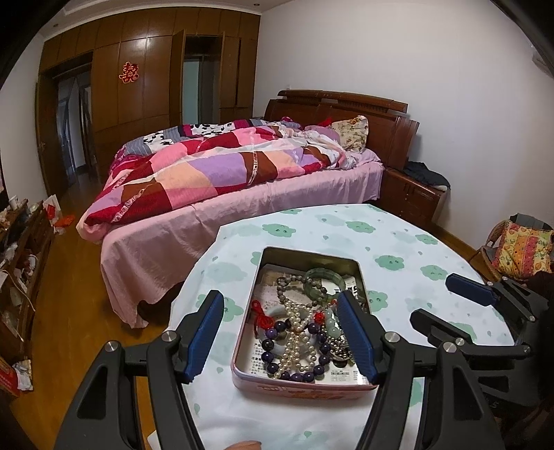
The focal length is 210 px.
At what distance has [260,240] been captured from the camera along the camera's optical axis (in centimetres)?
39.4

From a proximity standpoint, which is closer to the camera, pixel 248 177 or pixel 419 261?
pixel 419 261

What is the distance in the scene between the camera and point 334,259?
12.30 inches

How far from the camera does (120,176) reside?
0.901 metres

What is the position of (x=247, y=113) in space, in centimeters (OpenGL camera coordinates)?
(-53.4, 210.4, -310.9)

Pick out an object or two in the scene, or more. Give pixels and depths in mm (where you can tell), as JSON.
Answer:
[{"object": "cushion", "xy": [522, 249]}, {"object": "pink rectangular tin", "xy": [297, 385], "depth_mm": 153}, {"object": "pearl necklace", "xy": [297, 332]}, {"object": "dark purple bead bracelet", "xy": [277, 367]}, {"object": "green jade bangle", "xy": [323, 280]}, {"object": "patchwork quilt", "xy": [225, 166], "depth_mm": 888}]

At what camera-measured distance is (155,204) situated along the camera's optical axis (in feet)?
2.301

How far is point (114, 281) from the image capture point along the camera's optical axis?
0.614 metres

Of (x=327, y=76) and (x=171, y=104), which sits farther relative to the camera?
(x=171, y=104)

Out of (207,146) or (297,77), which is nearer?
(207,146)

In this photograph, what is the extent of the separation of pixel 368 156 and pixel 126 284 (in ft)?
5.979

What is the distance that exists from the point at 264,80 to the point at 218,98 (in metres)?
0.792

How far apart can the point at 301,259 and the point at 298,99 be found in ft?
8.448

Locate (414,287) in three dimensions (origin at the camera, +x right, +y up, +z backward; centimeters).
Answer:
(24.2, -8.7, -31.9)

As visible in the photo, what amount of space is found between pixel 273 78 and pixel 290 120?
3.646 ft

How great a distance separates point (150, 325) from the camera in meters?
0.806

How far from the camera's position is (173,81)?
205.6cm

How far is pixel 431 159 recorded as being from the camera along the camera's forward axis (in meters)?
1.427
